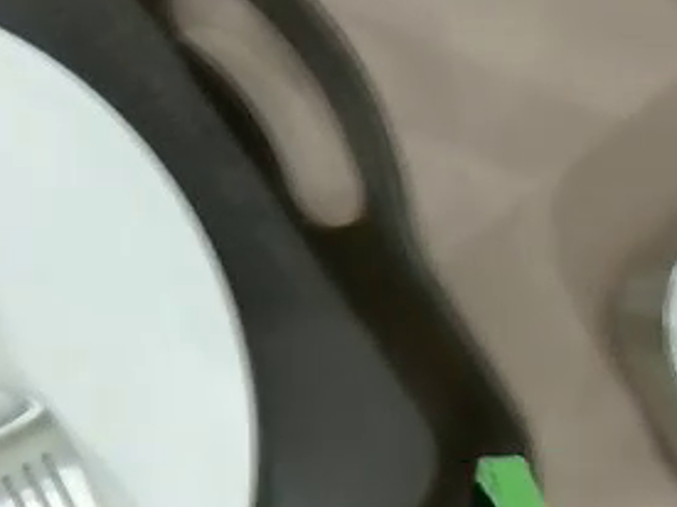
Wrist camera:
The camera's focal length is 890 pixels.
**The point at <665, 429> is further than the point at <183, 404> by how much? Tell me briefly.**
My estimate is 4.1 cm.

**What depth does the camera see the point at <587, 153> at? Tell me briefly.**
Its depth is about 27.3 cm.

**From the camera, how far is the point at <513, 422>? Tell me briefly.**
It's about 24.1 cm away.

